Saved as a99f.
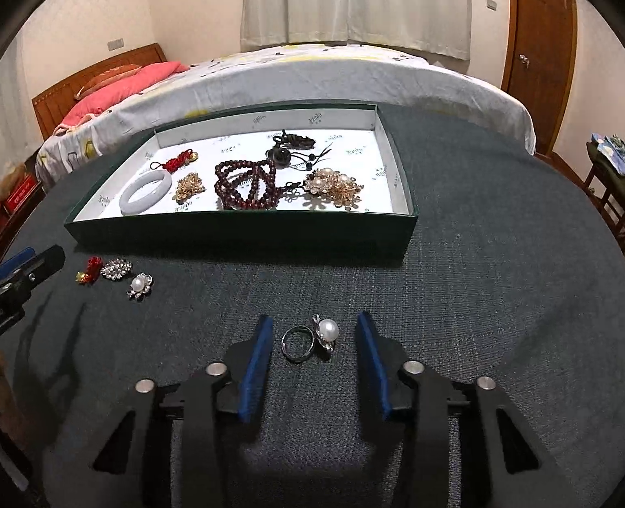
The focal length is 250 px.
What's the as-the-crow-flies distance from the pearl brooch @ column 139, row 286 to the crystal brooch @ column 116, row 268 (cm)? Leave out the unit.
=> 4.0
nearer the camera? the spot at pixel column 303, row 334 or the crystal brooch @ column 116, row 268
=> spot at pixel column 303, row 334
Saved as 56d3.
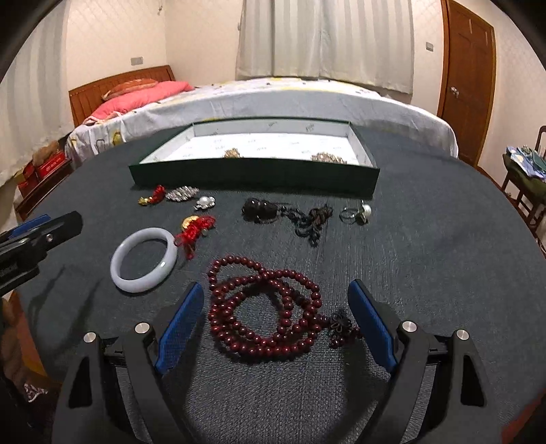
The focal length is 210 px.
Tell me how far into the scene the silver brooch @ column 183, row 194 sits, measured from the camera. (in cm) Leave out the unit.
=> 21.9
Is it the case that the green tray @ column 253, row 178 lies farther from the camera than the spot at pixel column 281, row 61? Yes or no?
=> No
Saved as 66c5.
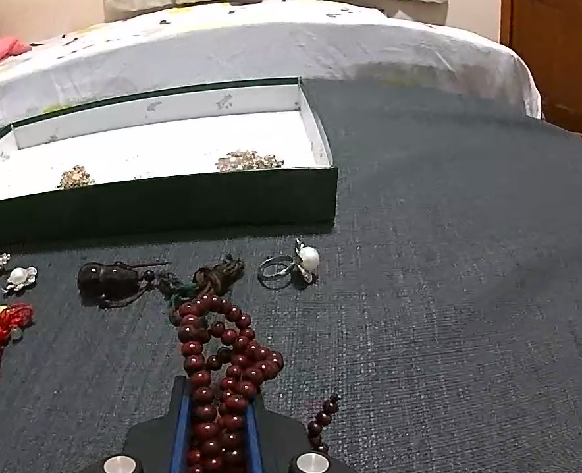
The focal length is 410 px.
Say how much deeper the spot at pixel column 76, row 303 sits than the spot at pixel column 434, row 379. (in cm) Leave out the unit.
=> 3.5
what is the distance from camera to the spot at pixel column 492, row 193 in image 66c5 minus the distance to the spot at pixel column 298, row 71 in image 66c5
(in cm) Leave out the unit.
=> -33.1
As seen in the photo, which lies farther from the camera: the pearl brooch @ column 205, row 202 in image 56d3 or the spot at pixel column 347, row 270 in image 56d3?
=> pearl brooch @ column 205, row 202 in image 56d3
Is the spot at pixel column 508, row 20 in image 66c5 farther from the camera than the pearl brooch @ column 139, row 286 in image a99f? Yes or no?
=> Yes
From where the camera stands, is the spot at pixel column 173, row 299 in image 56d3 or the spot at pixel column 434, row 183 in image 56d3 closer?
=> spot at pixel column 173, row 299 in image 56d3
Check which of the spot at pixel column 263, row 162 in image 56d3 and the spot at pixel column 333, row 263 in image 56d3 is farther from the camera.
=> spot at pixel column 263, row 162 in image 56d3
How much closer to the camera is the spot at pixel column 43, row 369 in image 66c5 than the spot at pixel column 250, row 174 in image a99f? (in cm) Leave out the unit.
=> 7.6
